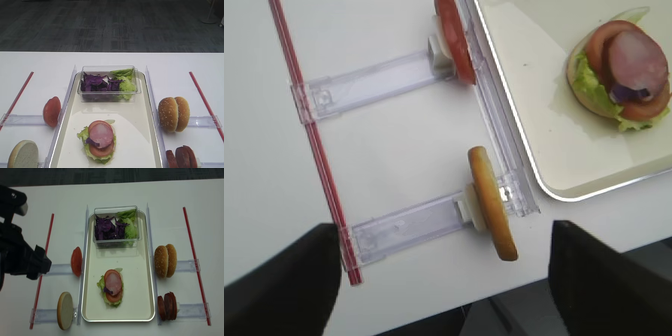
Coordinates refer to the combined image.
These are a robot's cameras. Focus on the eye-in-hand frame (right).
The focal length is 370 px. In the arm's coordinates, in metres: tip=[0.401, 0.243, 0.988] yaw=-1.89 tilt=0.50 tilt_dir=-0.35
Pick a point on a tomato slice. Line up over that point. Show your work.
Tomato slice: at (453, 38)
Where the gripper would land: (437, 222)
Offset right in the image ≈ 0.013 m
Offset up in the image ≈ 0.150 m
Image right, in the arm's axes = (cos(yaw), sin(yaw)) = (cos(-1.89), sin(-1.89)) = (-0.314, -0.949)
Image up, in the arm's axes = (-sin(yaw), cos(yaw)) = (0.949, -0.314)
Move = offset right · image right + offset up · image up = 0.013 · (-0.314, -0.949) + 0.150 · (0.949, -0.314) = (0.138, -0.059) m
Target = tip + move = (0.401, 0.243) + (0.138, -0.059) = (0.539, 0.184) m
Distance to move = √(0.138² + (-0.059)²) = 0.150 m
Already lined up (within 0.02 m)? 0.150 ≥ 0.02, so no
